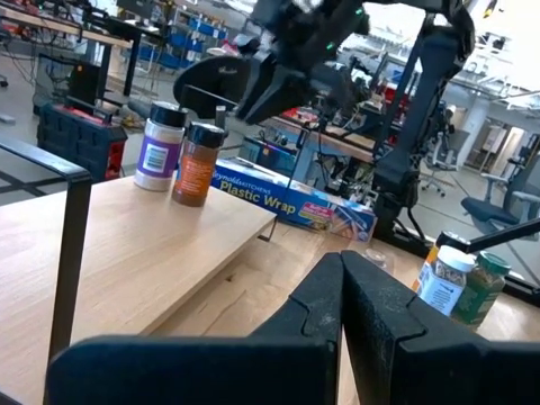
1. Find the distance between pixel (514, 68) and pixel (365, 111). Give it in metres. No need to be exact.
They're about 2.61 m apart.
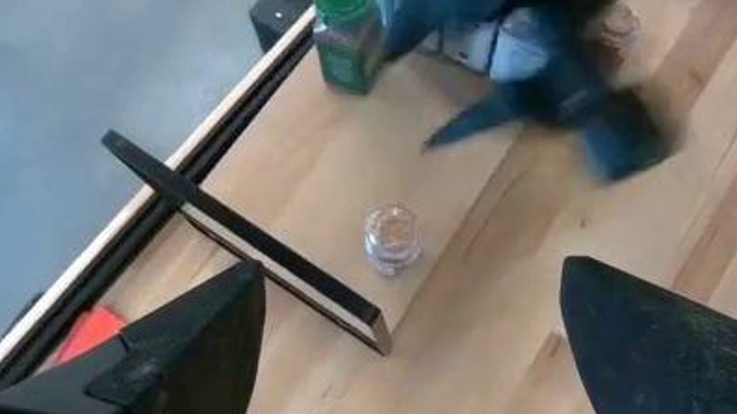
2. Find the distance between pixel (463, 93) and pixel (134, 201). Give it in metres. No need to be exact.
They're about 0.30 m apart.
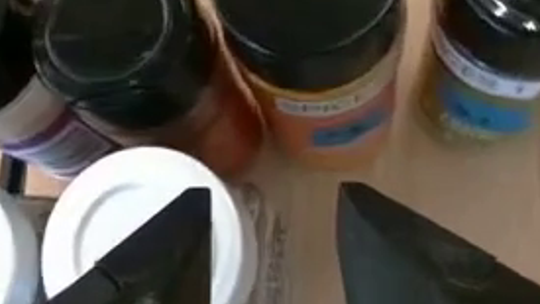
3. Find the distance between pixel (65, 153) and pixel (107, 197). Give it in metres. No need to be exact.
They're about 0.08 m apart.
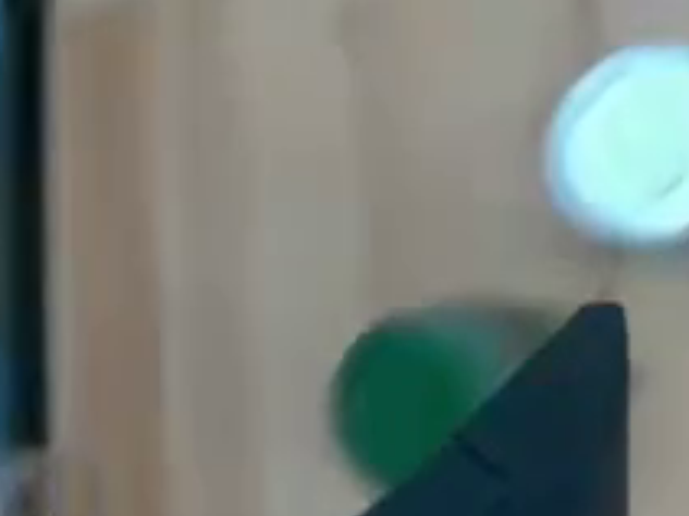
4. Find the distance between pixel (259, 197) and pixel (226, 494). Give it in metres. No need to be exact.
They're about 0.11 m apart.
